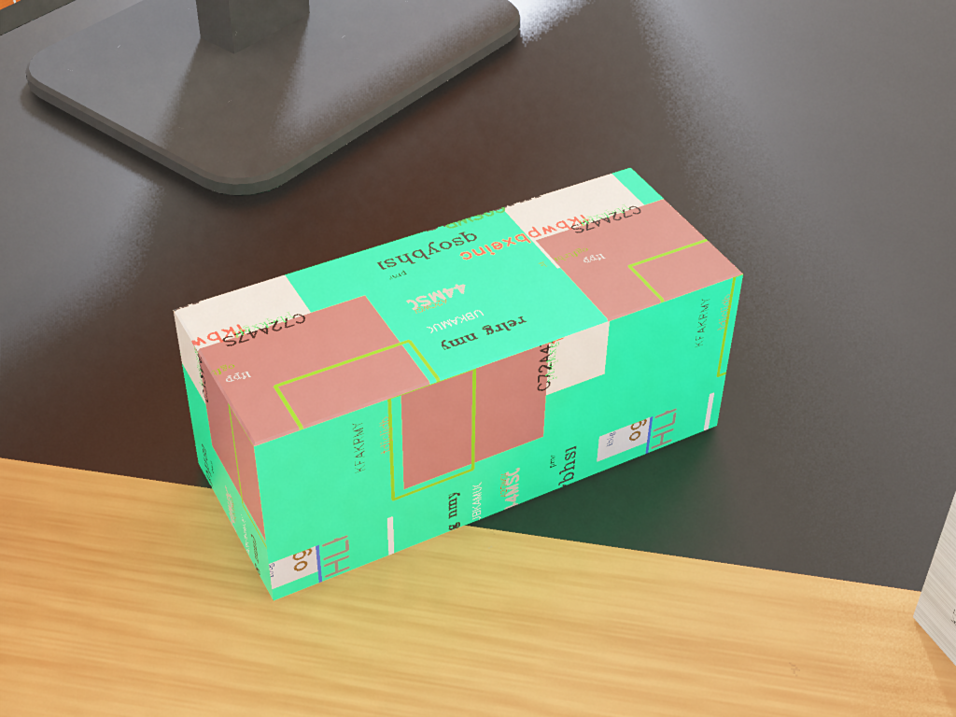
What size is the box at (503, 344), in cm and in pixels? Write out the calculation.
Real size ≈ 20.3 cm
Endpoints: (199, 464), (726, 257)
Size in pixels = √((726 - 199)² + (464 - 257)²) = 566 px
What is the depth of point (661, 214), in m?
0.54
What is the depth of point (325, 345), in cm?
47.9
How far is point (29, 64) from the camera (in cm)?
73.3
